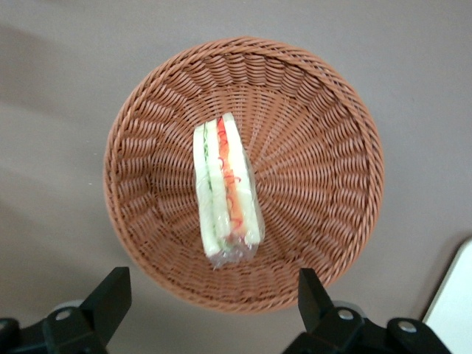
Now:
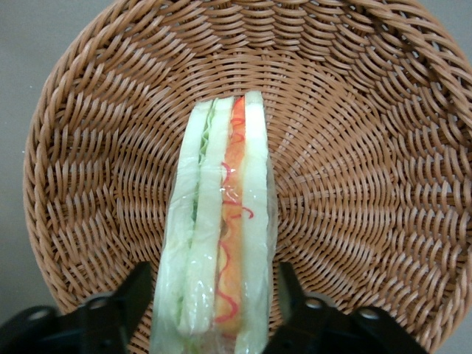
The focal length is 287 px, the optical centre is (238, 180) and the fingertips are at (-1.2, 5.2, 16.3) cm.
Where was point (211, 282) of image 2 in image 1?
[226, 214]
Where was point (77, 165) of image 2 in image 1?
[131, 182]
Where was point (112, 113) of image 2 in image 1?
[145, 145]
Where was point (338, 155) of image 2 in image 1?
[287, 138]
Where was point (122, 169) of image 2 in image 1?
[157, 179]
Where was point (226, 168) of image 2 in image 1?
[221, 160]
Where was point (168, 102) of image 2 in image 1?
[177, 131]
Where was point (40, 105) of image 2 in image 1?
[107, 150]
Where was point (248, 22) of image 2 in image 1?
[214, 74]
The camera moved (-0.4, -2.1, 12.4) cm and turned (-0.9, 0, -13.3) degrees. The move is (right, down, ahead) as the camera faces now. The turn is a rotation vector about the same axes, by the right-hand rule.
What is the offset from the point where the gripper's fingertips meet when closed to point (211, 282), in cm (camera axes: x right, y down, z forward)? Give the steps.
Match in image 1: (226, 214)
Lens distortion: small
With the camera's turn undone = (226, 214) rotated by (0.9, 0, 13.3) degrees = (219, 206)
Disparity in y = 206 - 282 = -76 px
Pixels from centre = 206 - 180 = 26 px
Depth = (focal length × move down - pixels from centre × move ahead) / disparity = (287 × (-2.1) - 26 × 12.4) / (-76) = (-602.7 - 322.4) / (-76) = -925.1 / (-76) = 12.2 cm
Right of the camera = (x - centre x) × depth / focal length = (211 - 238) × 12.2 / 287 = -1.1 cm
Down from the camera = (y - centre y) × depth / focal length = (282 - 180) × 12.2 / 287 = 4.3 cm
Offset = (right, down, depth) - fingertips = (-1.1, 4.3, 12.2) - (-1.2, 5.2, 16.3) = (0.1, -0.9, -4.1) cm
Would the fingertips close on that exact spot? maybe
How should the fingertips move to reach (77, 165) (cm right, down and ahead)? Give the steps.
Match in image 1: (131, 182)
Lens distortion: small
With the camera's turn undone = (131, 182) rotated by (0.9, 0, 13.3) degrees = (134, 153)
Disparity in x = 134 - 77 = 57 px
Pixels from centre = 134 - 238 = -104 px
Depth = (focal length × move right - pixels from centre × move ahead) / disparity = (287 × (-0.4) - (-104) × 12.4) / 57 = (-114.8 - (-1289.6)) / 57 = 1174.8 / 57 = 20.6 cm
Right of the camera = (x - centre x) × depth / focal length = (77 - 238) × 20.6 / 287 = -11.6 cm
Down from the camera = (y - centre y) × depth / focal length = (165 - 180) × 20.6 / 287 = -1.1 cm
Offset = (right, down, depth) - fingertips = (-11.6, -1.1, 20.6) - (-1.2, 5.2, 16.3) = (-10.4, -6.3, 4.3) cm
Would the fingertips close on that exact spot? no
